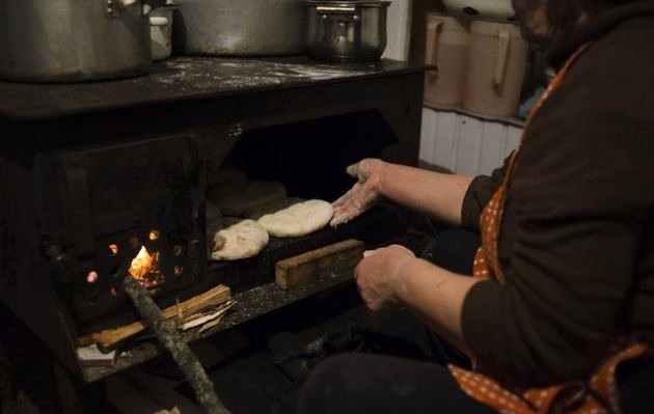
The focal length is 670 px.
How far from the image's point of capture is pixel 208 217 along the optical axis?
164 centimetres

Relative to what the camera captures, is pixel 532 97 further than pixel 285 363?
Yes

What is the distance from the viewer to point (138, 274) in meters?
1.36

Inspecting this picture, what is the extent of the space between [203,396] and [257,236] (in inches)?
18.9

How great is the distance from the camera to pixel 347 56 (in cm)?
176

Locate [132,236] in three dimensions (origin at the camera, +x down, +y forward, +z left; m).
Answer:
(0.05, 1.27, 0.37)

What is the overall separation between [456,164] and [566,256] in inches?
59.8

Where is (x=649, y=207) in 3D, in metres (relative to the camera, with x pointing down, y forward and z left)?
(0.00, 0.82, -0.39)

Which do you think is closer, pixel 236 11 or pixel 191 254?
pixel 191 254

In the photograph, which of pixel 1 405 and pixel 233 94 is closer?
pixel 233 94

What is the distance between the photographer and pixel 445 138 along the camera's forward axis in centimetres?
236

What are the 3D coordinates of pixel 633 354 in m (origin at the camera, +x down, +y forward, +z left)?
(0.20, 0.93, -0.42)

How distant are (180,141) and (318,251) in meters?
0.52

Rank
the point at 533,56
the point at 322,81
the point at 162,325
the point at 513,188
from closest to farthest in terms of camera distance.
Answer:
the point at 513,188 → the point at 162,325 → the point at 322,81 → the point at 533,56

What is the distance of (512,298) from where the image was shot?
0.92 meters

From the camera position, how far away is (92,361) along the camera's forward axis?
126 cm

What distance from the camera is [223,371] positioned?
64.6 inches

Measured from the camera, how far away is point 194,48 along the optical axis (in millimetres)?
1748

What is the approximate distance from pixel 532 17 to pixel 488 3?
3.97ft

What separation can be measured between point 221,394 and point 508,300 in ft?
2.80

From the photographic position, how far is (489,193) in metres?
1.44

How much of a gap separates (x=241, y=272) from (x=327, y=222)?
293 millimetres

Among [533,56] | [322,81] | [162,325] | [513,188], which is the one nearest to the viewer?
[513,188]
